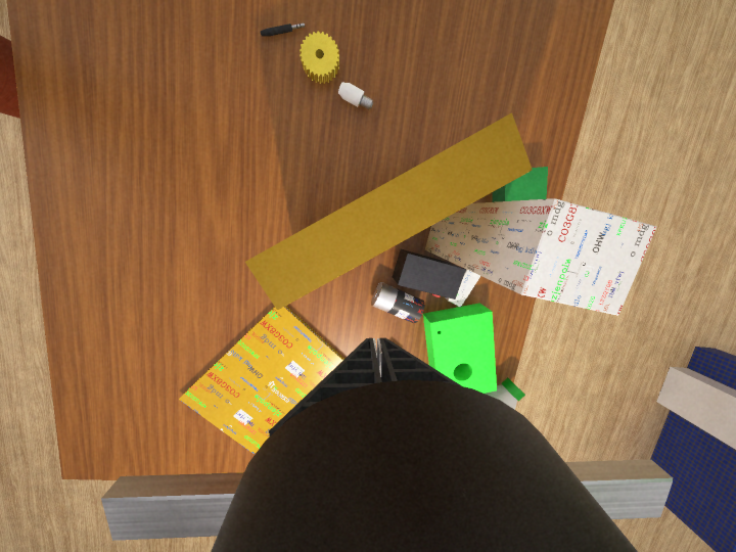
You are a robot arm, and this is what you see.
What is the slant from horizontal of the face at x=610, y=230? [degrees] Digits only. 0
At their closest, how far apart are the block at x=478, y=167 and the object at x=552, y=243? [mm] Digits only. 15
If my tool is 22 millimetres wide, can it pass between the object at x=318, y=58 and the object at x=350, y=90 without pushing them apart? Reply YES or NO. NO
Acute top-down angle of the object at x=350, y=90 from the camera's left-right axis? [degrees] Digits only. 25
